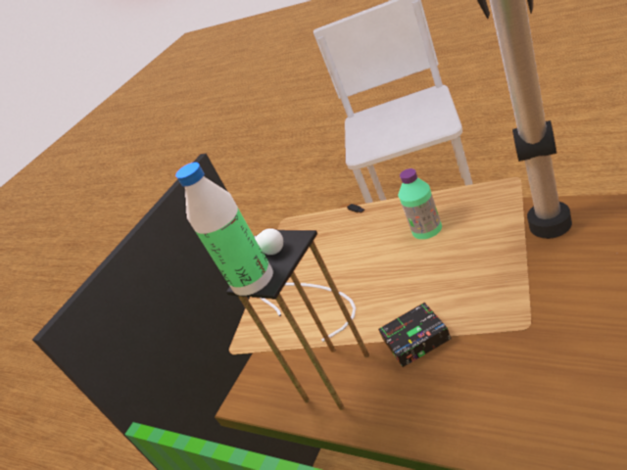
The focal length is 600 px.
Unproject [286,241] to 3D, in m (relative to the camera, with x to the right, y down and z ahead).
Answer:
(-0.038, 0.009, 0.843)

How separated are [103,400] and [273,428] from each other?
44.4 cm

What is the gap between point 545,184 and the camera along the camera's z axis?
0.973 metres

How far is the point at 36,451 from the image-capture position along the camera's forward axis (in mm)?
2355

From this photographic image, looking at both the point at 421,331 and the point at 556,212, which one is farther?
the point at 556,212

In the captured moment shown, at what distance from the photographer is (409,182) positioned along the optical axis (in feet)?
3.569

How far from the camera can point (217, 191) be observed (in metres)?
0.715

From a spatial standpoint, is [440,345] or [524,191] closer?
[440,345]

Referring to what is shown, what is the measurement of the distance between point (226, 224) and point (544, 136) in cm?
51.8

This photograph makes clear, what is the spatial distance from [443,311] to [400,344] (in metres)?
0.107

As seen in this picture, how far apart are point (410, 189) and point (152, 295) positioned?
60.8cm

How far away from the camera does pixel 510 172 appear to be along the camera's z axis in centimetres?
259.3

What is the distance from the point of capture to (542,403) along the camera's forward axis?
798 millimetres

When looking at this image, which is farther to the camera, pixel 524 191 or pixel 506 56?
pixel 524 191

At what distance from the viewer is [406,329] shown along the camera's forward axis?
95.0 centimetres

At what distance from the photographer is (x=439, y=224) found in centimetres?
114.3

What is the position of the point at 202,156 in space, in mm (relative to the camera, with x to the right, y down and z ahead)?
(-268, -190, 1443)

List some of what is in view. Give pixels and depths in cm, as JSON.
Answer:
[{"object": "box", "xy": [414, 334], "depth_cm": 93.5}, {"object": "bottle", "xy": [224, 232], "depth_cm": 72.3}, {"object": "bulb", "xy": [269, 241], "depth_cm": 80.6}]
